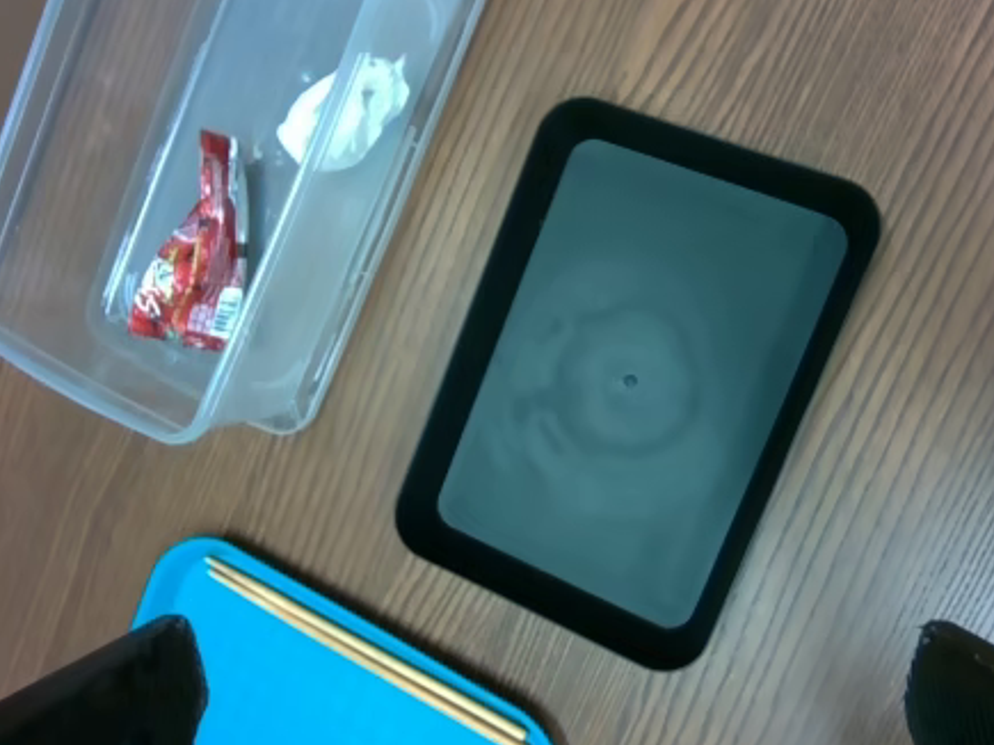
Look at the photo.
1. How far must the end effector move forward until its tips are level with the black bin at (638, 378)? Round it. Tell me briefly.
32 centimeters or so.
2. does the gripper need to shift left to line up with the black bin at (638, 378)
Answer yes or no.
No.
